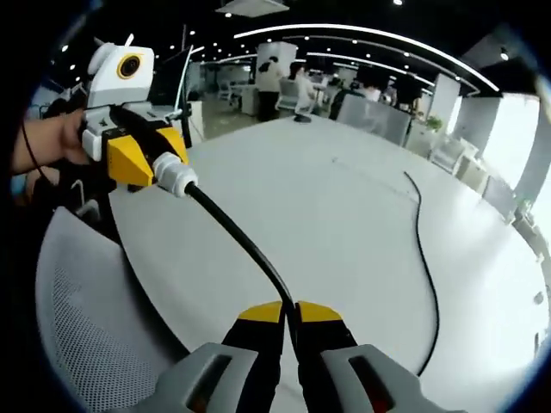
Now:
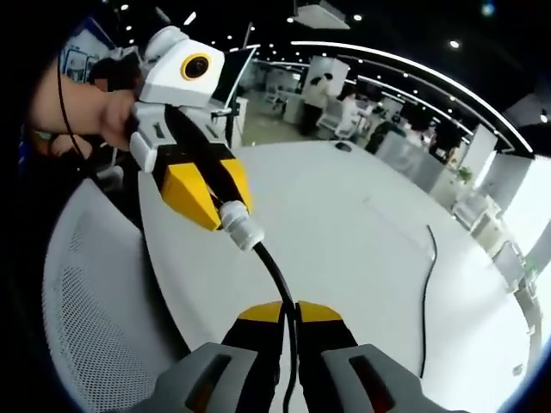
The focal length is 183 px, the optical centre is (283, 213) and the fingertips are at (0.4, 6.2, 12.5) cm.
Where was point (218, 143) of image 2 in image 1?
[155, 120]
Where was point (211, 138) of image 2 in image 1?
[149, 117]
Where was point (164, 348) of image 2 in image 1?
[159, 350]
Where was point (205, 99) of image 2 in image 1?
[144, 93]
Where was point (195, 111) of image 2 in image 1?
[137, 104]
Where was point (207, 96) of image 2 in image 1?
[146, 90]
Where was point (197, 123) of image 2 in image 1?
[138, 112]
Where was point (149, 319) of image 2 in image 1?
[142, 326]
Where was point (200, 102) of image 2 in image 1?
[140, 97]
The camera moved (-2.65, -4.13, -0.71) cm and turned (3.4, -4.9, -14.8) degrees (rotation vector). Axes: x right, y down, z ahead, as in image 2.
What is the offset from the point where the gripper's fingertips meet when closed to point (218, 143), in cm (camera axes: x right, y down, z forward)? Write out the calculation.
In image 1: (155, 120)
Lens distortion: too large to triangulate
Depth ~ 13.4 cm
Right of the camera ~ -5.3 cm
Down from the camera ~ -5.8 cm
From the fingertips = (right, down, depth) - fingertips = (-5.3, -5.8, 13.4) - (0.4, 6.2, 12.5) = (-5.7, -12.0, 0.9) cm
Would closing now pinch that exact spot? no
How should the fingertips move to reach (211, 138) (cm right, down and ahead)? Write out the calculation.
In image 1: (149, 117)
Lens distortion: too large to triangulate
Depth ~ 13.3 cm
Right of the camera ~ -6.0 cm
Down from the camera ~ -6.3 cm
From the fingertips = (right, down, depth) - fingertips = (-6.0, -6.3, 13.3) - (0.4, 6.2, 12.5) = (-6.4, -12.5, 0.8) cm
Would closing now pinch that exact spot? no
